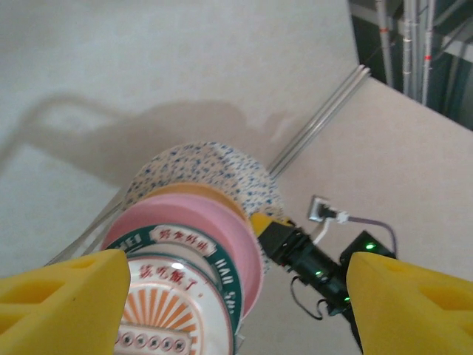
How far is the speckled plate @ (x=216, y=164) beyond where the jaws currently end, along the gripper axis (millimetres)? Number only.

328

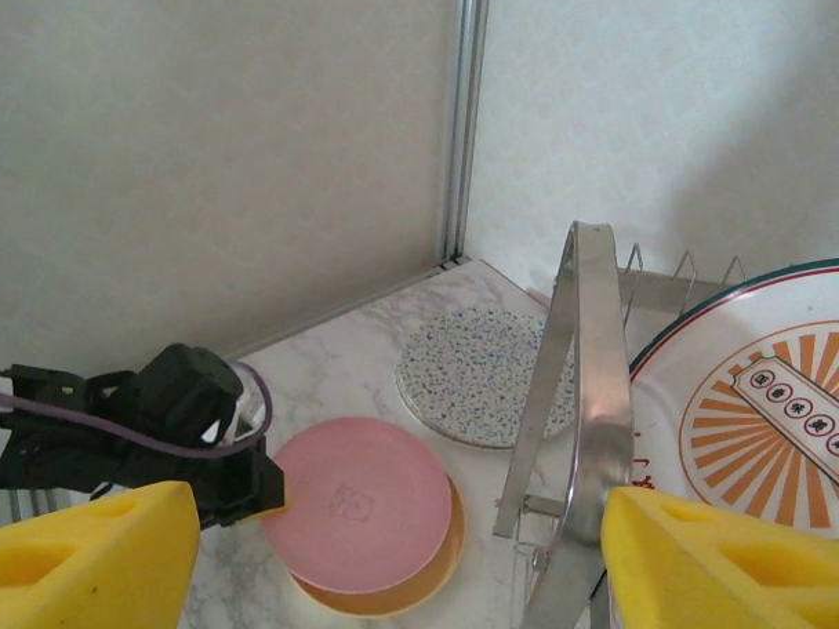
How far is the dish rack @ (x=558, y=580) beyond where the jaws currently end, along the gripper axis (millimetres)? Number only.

78

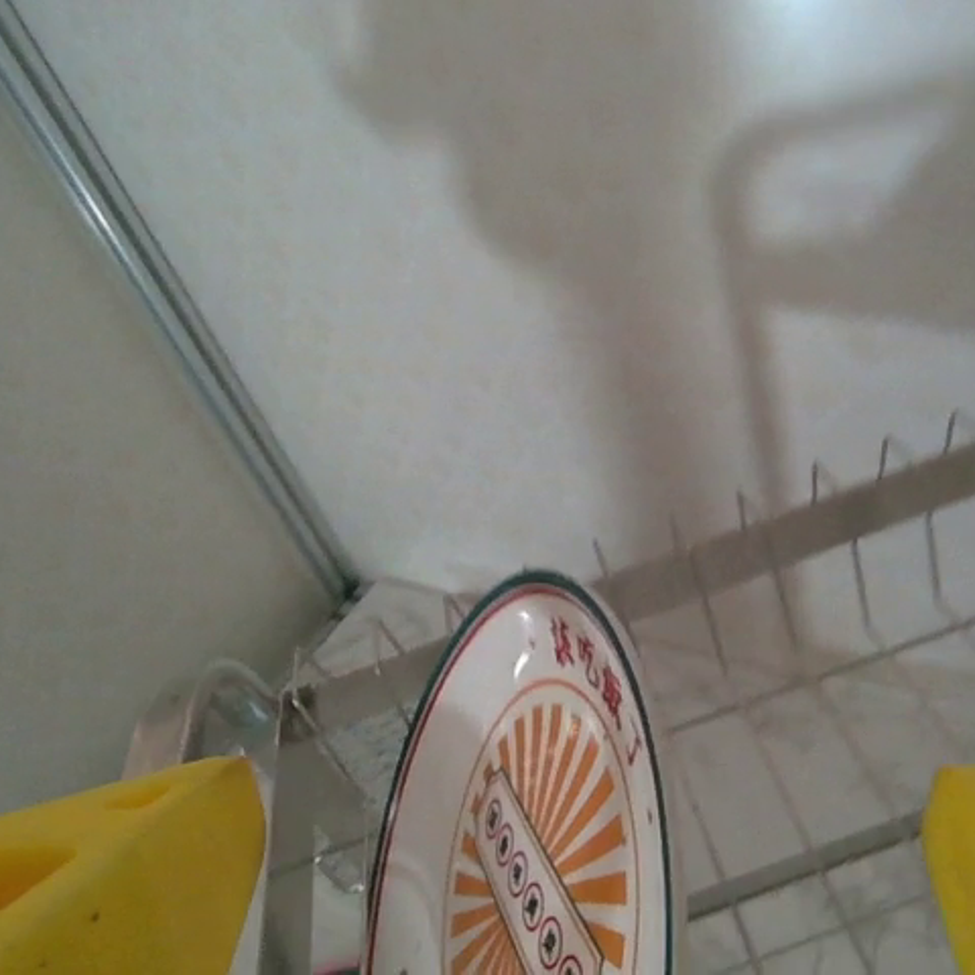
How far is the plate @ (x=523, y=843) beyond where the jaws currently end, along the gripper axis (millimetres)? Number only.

87

